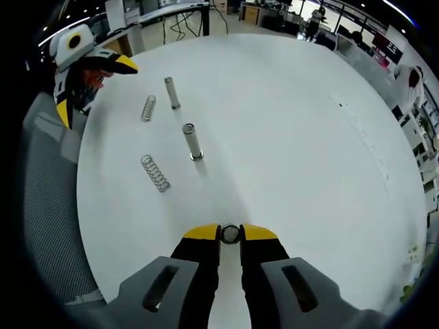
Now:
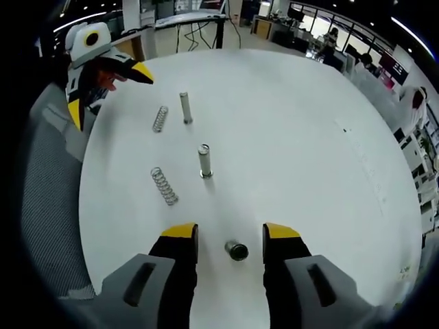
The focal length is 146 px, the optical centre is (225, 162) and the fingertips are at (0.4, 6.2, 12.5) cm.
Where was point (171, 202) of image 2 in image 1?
[163, 188]
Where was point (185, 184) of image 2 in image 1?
[176, 169]
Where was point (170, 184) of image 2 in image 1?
[161, 171]
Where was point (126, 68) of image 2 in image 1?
[110, 63]
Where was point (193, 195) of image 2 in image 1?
[184, 180]
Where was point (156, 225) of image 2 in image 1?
[151, 215]
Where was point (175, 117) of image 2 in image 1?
[163, 104]
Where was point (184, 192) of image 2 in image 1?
[175, 178]
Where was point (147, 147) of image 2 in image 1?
[137, 137]
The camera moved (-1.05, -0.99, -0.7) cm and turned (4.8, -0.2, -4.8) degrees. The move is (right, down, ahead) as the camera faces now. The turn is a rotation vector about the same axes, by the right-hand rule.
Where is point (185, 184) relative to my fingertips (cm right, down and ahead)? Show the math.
Same point in image 1: (176, 169)
Lens distortion: small
With the camera's turn undone = (176, 169) rotated by (-4.8, 0.2, 4.8) degrees = (175, 177)
Parallax in x = 175 - 185 = -10 px
Pixels from centre = 175 - 225 = -50 px
Depth = (focal length · move right - pixels from centre · move ahead) / parallax = (146 · (-1.05) - (-50) · (-0.7)) / (-10) = (-153.3 - 35) / (-10) = -188.3 / (-10) = 18.8 cm
Right of the camera ≈ -5.3 cm
Down from the camera ≈ 3.0 cm
From the fingertips = (right, down, depth) - fingertips = (-5.3, 3.0, 18.8) - (0.4, 6.2, 12.5) = (-5.7, -3.2, 6.3) cm
Is that point where the fingertips would close? no
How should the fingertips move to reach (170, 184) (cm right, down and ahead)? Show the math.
Same point in image 1: (161, 171)
Lens distortion: too large to triangulate
Depth ≈ 17.9 cm
Right of the camera ≈ -7.1 cm
Down from the camera ≈ 2.9 cm
From the fingertips = (right, down, depth) - fingertips = (-7.1, 2.9, 17.9) - (0.4, 6.2, 12.5) = (-7.5, -3.3, 5.4) cm
Is that point where the fingertips would close? no
